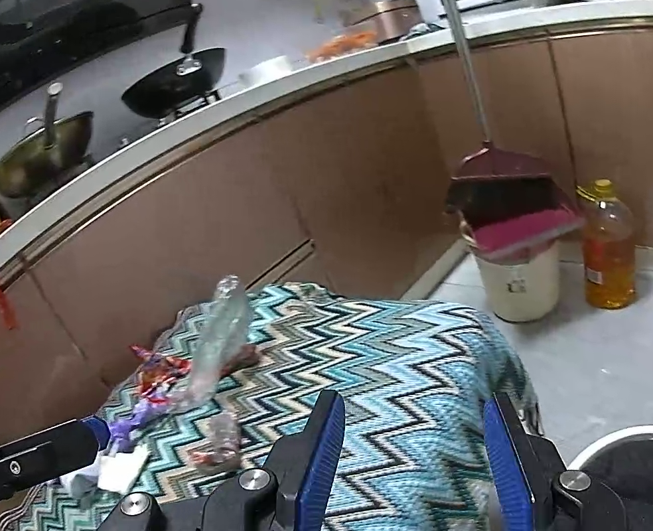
> So how far away from us is point (x=379, y=62) in this picture, in cm? Number only.
108.1
> Can you tell how far point (x=152, y=360) is from the camera, in cm? Number only.
56.6
> Depth to point (x=586, y=277), please. Measure in cm. Number only.
95.8
> Find the real distance, not the image one, between point (x=444, y=487) and point (x=152, y=360). Measure in cm. Number only.
45.2
